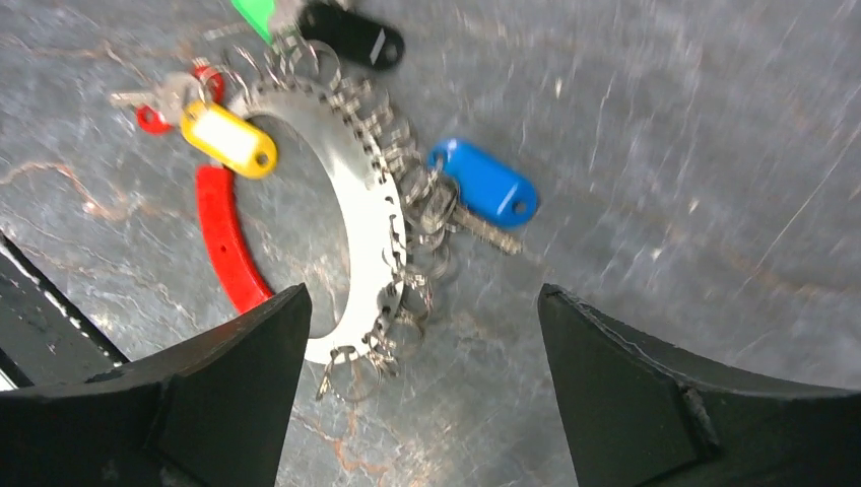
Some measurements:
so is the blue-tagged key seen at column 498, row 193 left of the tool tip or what no
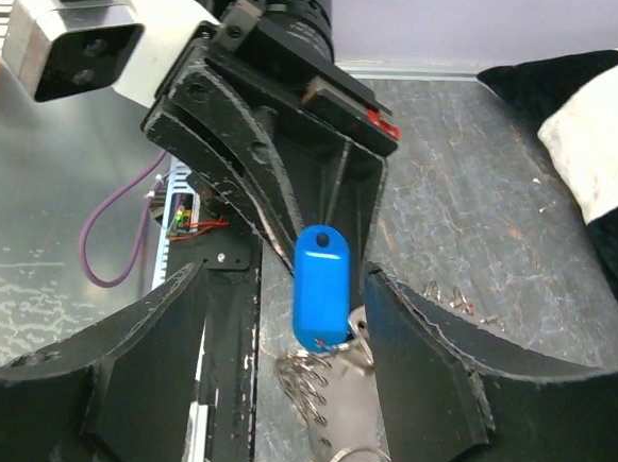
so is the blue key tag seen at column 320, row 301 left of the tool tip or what no
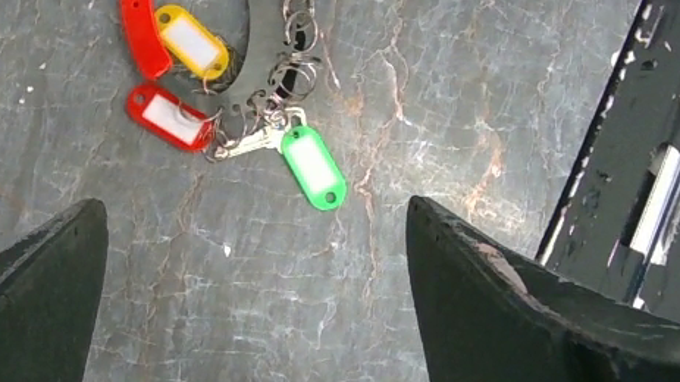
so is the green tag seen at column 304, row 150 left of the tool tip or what no
